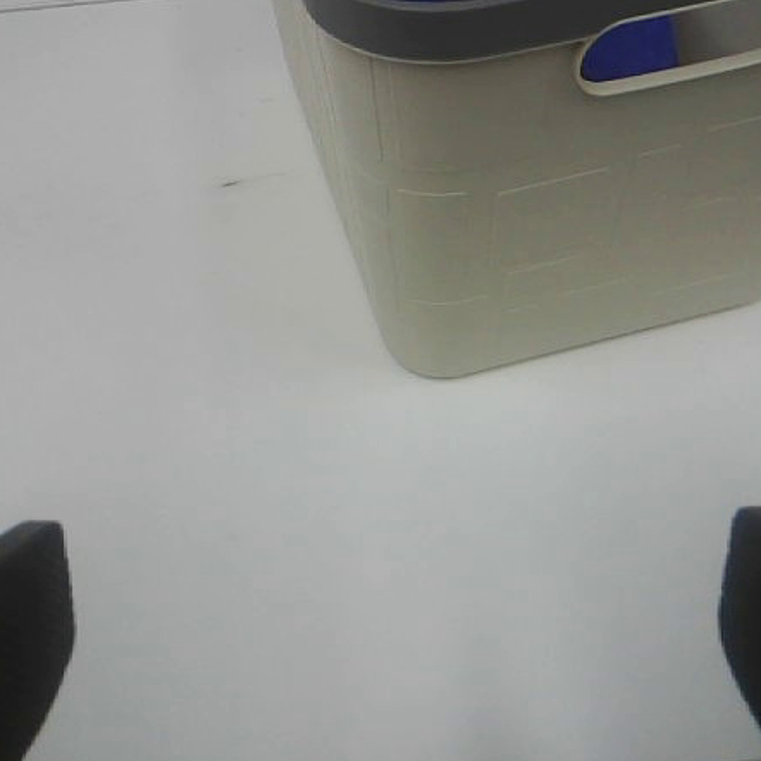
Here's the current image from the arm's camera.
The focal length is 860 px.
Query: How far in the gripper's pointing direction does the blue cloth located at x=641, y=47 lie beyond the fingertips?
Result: Roughly 40.0 cm ahead of the tips.
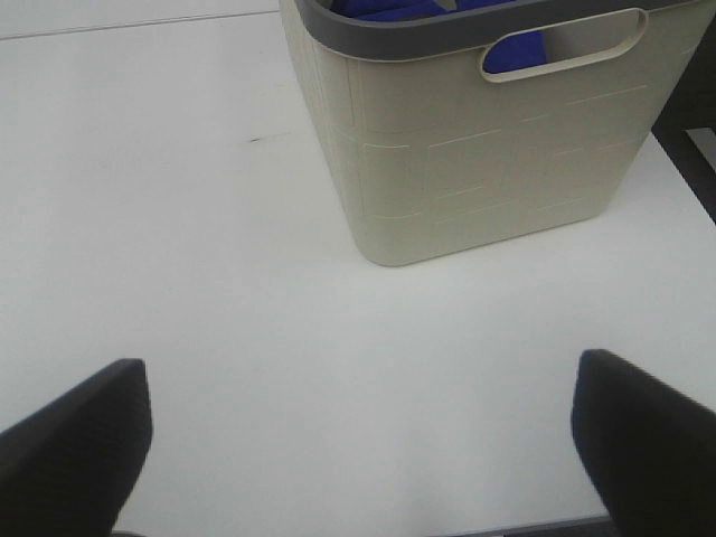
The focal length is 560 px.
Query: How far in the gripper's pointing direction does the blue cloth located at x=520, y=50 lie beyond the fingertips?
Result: Roughly 40.0 cm ahead of the tips.
